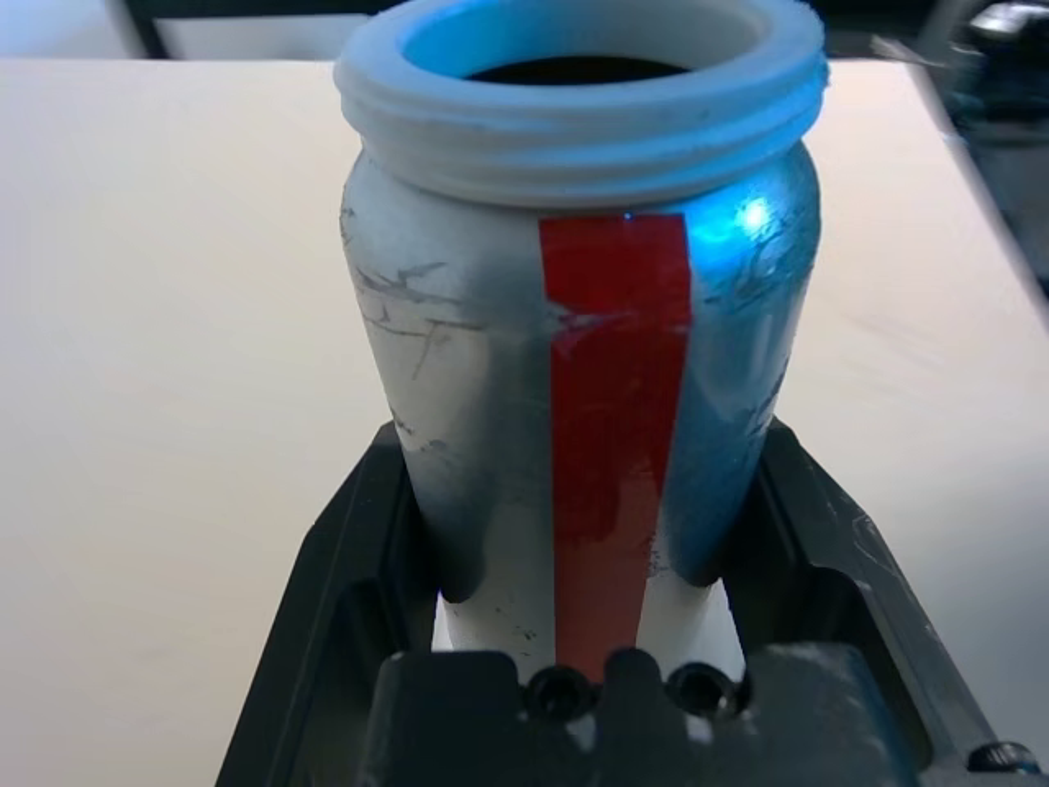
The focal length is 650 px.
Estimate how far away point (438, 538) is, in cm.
9.1
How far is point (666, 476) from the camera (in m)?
0.073
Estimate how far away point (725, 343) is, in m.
0.062
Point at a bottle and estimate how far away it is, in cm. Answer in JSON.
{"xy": [581, 200], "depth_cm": 5.4}
